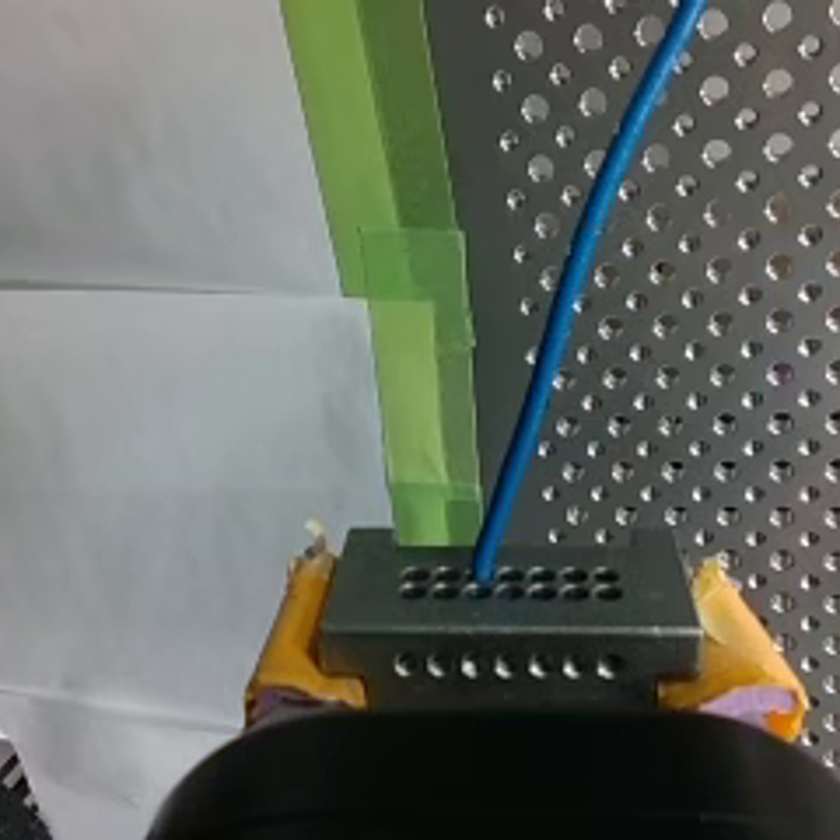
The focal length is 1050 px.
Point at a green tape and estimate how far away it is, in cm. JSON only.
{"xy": [358, 40], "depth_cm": 36.4}
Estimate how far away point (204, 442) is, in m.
0.47
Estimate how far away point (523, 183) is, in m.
0.37
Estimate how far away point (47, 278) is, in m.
0.45
